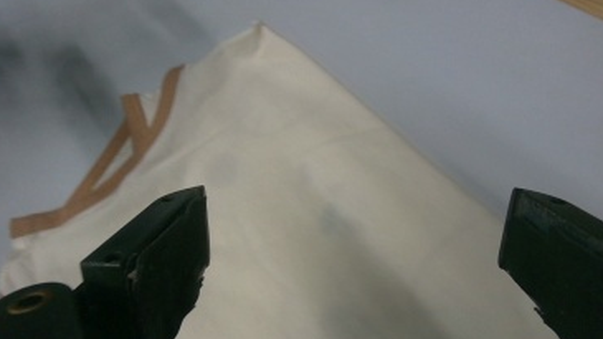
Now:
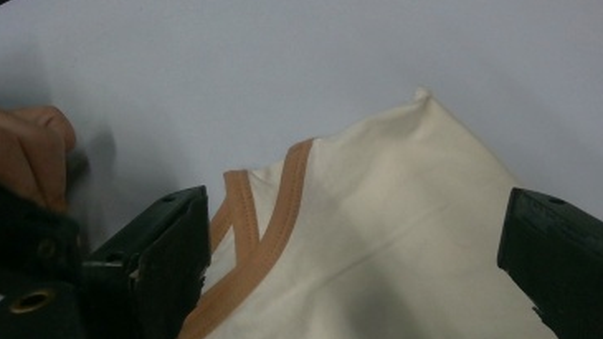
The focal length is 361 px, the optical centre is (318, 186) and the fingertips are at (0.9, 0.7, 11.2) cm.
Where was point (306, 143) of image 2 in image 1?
[178, 68]
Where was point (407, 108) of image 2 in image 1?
[247, 32]
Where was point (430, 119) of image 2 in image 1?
[263, 38]
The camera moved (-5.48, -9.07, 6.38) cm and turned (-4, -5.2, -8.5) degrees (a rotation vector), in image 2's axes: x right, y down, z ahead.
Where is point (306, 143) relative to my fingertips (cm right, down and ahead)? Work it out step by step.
Same point in image 1: (178, 68)
Lens distortion: small
With the camera's turn undone = (178, 68) rotated by (4, 5.2, 8.5) degrees = (232, 26)
Disparity in y = 26 - 143 = -117 px
Pixels from centre = 26 - 186 = -160 px
Depth = (focal length · move down - pixels from centre · move ahead) / disparity = (361 · (-9.07) - (-160) · 6.38) / (-117) = (-3274.27 - (-1020.8)) / (-117) = -2253.47 / (-117) = 19.3 cm
Right of the camera = (x - centre x) · depth / focal length = (306 - 318) · 19.3 / 361 = -0.6 cm
Down from the camera = (y - centre y) · depth / focal length = (143 - 186) · 19.3 / 361 = -2.3 cm
Offset = (right, down, depth) - fingertips = (-0.6, -2.3, 19.3) - (0.9, 0.7, 11.2) = (-1.5, -3.0, 8.1) cm
Between the fingers? no
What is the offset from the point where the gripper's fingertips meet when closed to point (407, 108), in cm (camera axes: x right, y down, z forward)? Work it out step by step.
Same point in image 1: (247, 32)
Lens distortion: small
With the camera's turn undone = (247, 32) rotated by (4, 5.2, 8.5) degrees = (304, -3)
Disparity in y = -3 - 108 = -111 px
Pixels from centre = -3 - 186 = -189 px
Depth = (focal length · move down - pixels from centre · move ahead) / disparity = (361 · (-9.07) - (-189) · 6.38) / (-111) = (-3274.27 - (-1205.82)) / (-111) = -2068.45 / (-111) = 18.6 cm
Right of the camera = (x - centre x) · depth / focal length = (407 - 318) · 18.6 / 361 = 4.6 cm
Down from the camera = (y - centre y) · depth / focal length = (108 - 186) · 18.6 / 361 = -4.0 cm
Offset = (right, down, depth) - fingertips = (4.6, -4.0, 18.6) - (0.9, 0.7, 11.2) = (3.7, -4.7, 7.4) cm
Between the fingers? no
